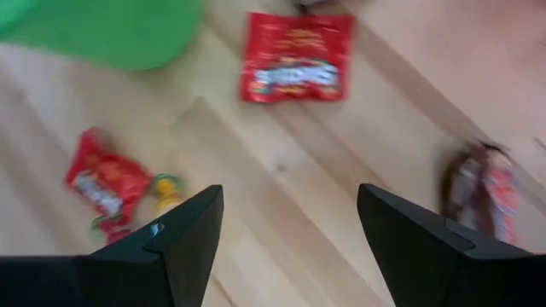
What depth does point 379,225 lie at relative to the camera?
91mm

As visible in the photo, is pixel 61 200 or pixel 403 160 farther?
pixel 61 200

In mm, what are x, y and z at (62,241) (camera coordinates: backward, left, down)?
(-260, 198, 85)

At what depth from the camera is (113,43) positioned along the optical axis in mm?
173

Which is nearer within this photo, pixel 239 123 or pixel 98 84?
pixel 239 123

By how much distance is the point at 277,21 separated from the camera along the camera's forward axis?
219 mm

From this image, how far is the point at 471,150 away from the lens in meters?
0.19

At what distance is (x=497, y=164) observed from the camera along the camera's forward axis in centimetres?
17.1

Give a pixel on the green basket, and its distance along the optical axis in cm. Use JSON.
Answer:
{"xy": [103, 30], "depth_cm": 15.6}

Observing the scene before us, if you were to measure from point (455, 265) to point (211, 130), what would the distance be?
0.652 feet

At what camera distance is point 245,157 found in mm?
225

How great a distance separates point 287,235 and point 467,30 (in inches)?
7.74

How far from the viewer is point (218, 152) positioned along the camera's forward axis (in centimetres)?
23.0

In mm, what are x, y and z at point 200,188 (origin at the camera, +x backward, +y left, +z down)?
(-232, 60, 30)

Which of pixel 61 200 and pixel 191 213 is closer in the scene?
pixel 191 213

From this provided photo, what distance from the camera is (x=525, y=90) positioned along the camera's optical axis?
0.18m

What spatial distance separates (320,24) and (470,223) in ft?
0.56

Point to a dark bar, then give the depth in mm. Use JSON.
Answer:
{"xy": [482, 192], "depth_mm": 173}

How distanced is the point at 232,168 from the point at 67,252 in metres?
0.18
